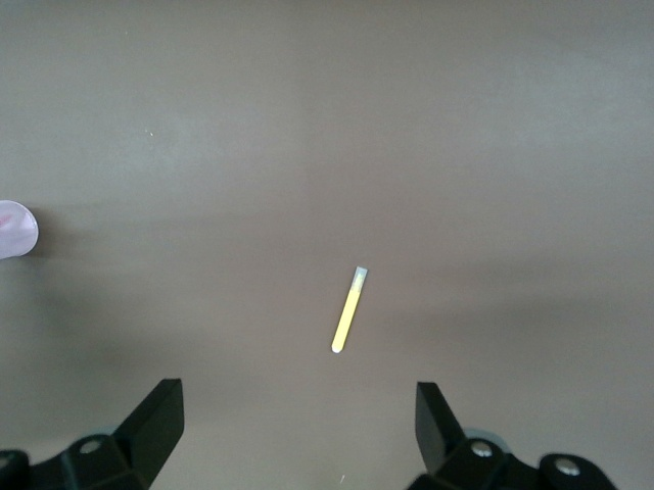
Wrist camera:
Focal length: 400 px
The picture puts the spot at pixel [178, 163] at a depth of fifty-six centimetres.
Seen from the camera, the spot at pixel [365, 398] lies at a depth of sixty centimetres.
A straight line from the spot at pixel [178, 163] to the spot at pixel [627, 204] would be sixty-four centimetres long.
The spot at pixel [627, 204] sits fifty-five centimetres from the camera.
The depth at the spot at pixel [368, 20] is fifty-three centimetres.
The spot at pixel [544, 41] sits fifty-three centimetres from the camera.
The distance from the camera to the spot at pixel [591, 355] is fifty-eight centimetres.
